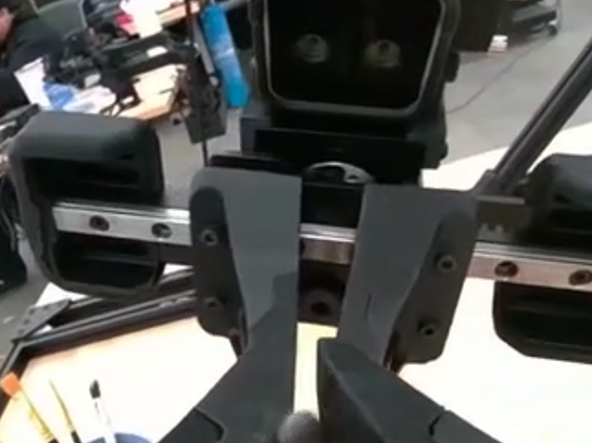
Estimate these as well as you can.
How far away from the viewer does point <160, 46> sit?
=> 195 centimetres.
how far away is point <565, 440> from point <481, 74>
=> 351 centimetres.
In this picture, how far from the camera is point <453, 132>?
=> 302 centimetres.
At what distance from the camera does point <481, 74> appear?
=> 362 centimetres.
